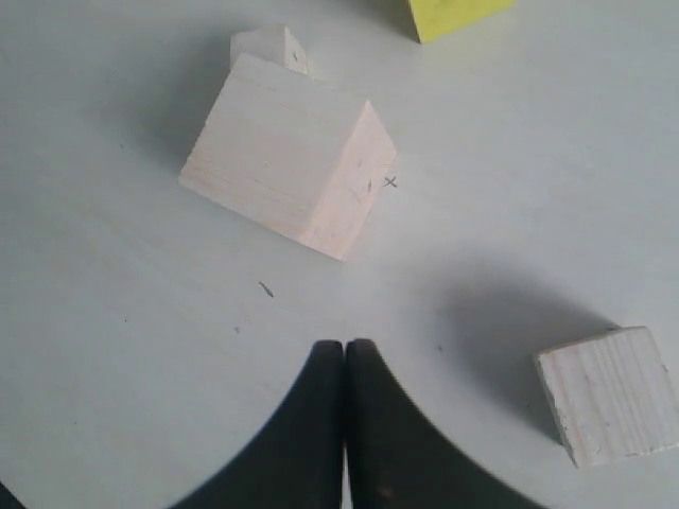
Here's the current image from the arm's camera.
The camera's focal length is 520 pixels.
Suppose the small cube at column 607, row 382 stays put and the yellow cube at column 437, row 16 is blown toward it. Would the yellow cube at column 437, row 16 drift to the right in the photo? yes
For a person facing the camera, which one is on their left, the yellow cube at column 437, row 16 or the small cube at column 607, row 382? the small cube
